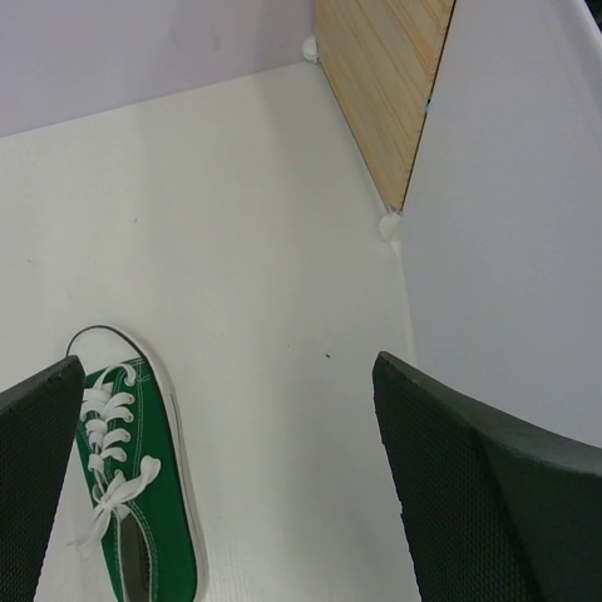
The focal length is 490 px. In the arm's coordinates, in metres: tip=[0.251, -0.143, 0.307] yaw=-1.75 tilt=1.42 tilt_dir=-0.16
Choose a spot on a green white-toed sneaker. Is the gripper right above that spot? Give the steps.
Green white-toed sneaker: pixel (146, 529)
Where the gripper would land: (273, 509)
Gap right in the picture ≈ -0.090 m
Gap up in the picture ≈ -0.019 m
Picture right, in the arm's axes = (cos(yaw), sin(yaw)) = (cos(-1.75), sin(-1.75)) = (-0.178, -0.984)
Picture up, in the arm's axes = (-sin(yaw), cos(yaw)) = (0.984, -0.178)
Move = gap right × picture right + gap up × picture up = -0.090 × (-0.178, -0.984) + (-0.019) × (0.984, -0.178) = (-0.003, 0.092) m
Goal = tip + move = (0.251, -0.143) + (-0.003, 0.092) = (0.248, -0.051) m
Distance to move = √((-0.003)² + 0.092²) = 0.092 m
Lined up (within 0.02 m)? 0.092 ≥ 0.02, so no
